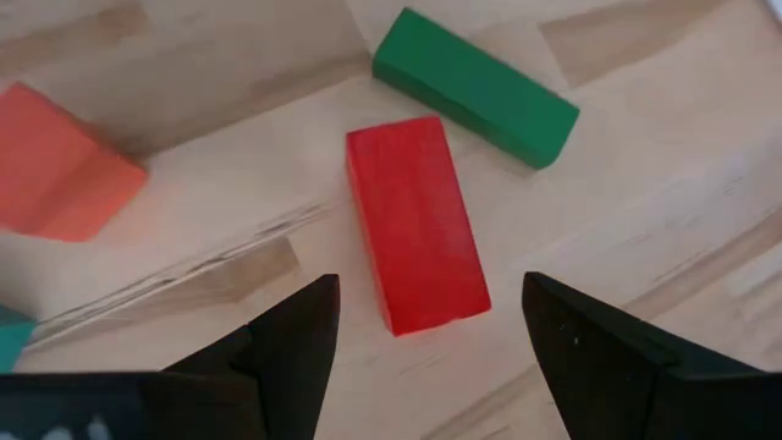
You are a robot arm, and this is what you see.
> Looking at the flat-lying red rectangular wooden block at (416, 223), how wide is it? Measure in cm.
3.1 centimeters
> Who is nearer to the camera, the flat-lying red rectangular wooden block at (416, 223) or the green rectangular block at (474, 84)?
The flat-lying red rectangular wooden block
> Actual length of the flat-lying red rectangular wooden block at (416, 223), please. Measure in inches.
2.4 inches
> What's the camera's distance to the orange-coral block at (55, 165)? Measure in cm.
10.0 centimeters
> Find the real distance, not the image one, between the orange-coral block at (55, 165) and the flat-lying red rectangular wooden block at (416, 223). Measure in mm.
95 millimeters
